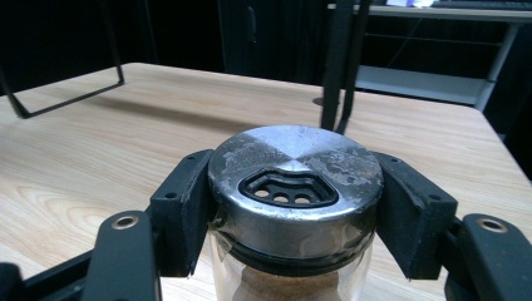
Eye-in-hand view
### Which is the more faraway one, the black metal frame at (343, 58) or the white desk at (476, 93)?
The more distant is the white desk.

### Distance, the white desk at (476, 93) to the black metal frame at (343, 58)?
~1.795 m

